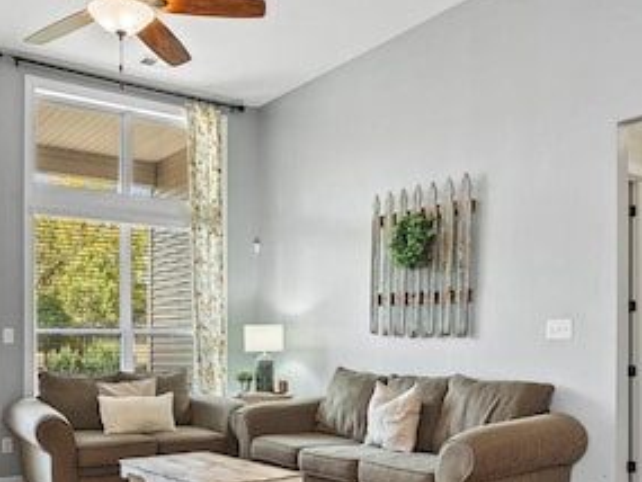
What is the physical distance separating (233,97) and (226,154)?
49 cm

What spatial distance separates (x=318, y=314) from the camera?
6125 mm

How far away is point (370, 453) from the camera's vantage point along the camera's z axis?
167 inches

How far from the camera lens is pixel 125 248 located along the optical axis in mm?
6100

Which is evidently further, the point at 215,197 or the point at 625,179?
the point at 215,197

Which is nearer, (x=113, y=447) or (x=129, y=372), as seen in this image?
(x=113, y=447)

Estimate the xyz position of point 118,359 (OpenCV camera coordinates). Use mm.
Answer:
(-1699, 991, 5939)

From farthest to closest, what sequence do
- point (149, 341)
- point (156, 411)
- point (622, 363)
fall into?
point (149, 341), point (156, 411), point (622, 363)

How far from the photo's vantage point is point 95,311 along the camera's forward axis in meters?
5.86

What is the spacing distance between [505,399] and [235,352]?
117 inches

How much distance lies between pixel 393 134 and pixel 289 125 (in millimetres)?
1366

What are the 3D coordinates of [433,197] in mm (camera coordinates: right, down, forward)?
(754, -273, 5211)

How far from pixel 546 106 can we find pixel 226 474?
112 inches

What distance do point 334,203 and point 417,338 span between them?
145 centimetres

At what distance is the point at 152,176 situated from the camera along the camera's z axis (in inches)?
253

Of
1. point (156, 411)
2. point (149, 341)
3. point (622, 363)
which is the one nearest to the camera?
point (622, 363)

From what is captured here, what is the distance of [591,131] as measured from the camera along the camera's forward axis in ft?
14.4

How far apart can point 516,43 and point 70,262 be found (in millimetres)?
3587

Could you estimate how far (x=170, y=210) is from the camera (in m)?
6.39

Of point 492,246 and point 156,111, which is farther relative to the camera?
point 156,111

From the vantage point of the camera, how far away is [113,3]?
11.1 ft

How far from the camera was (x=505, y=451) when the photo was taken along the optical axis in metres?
3.72

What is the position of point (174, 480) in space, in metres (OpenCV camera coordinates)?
(-0.74, 1.20, 3.50)
